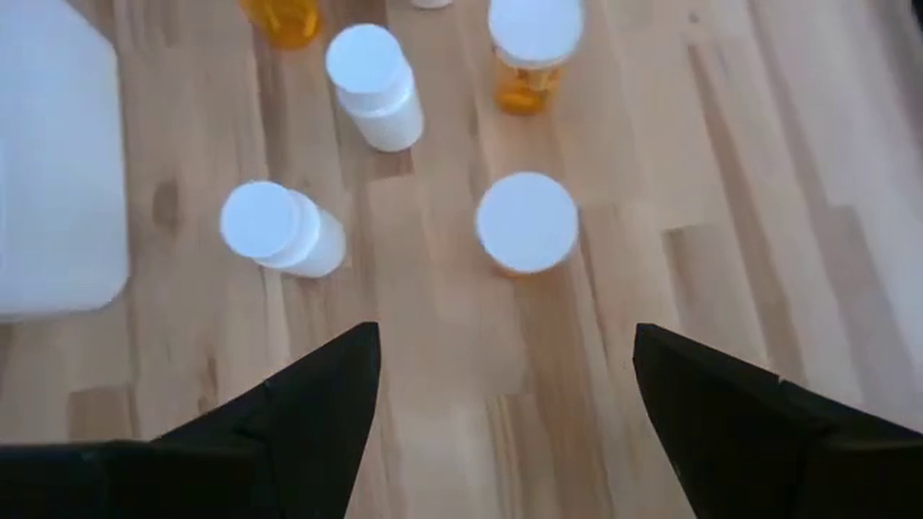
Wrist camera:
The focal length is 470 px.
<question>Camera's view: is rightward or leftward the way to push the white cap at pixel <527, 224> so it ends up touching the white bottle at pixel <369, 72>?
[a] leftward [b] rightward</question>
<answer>a</answer>
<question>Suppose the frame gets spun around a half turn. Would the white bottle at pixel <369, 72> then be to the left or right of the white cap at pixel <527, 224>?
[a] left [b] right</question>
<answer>b</answer>
